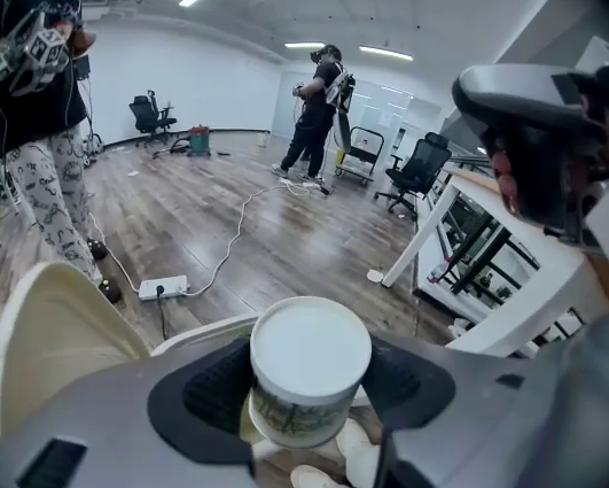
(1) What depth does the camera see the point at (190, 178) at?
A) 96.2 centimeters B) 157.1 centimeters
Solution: B
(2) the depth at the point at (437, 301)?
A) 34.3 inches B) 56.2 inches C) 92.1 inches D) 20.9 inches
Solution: A
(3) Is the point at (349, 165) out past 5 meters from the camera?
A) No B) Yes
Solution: A
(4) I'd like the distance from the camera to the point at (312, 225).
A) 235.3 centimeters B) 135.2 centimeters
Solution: B
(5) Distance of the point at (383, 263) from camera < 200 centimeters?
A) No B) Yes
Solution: B
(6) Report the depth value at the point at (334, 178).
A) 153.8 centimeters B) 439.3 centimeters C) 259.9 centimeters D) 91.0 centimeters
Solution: C
